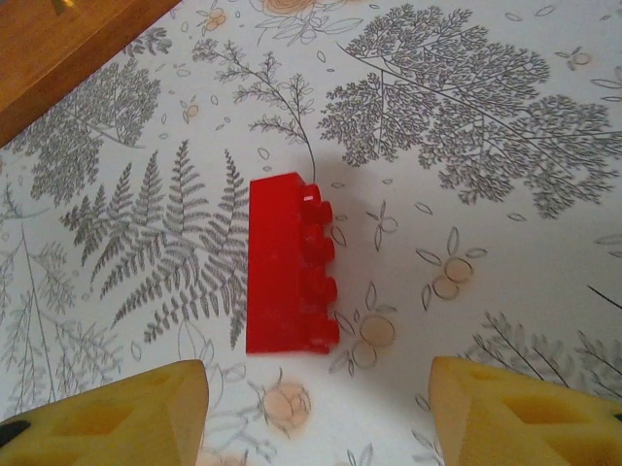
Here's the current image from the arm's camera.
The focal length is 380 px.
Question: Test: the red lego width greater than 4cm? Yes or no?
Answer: No.

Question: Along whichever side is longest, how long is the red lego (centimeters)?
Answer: Roughly 6.2cm.

